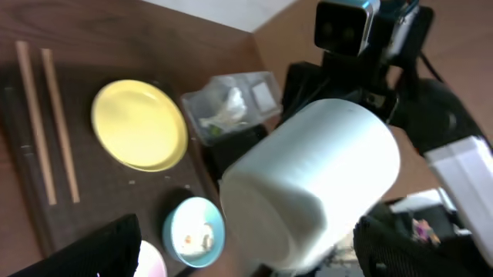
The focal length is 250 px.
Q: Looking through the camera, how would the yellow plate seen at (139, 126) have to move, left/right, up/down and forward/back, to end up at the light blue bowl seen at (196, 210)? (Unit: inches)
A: Right 4.2 inches / down 6.4 inches / forward 0.3 inches
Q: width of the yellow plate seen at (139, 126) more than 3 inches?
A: Yep
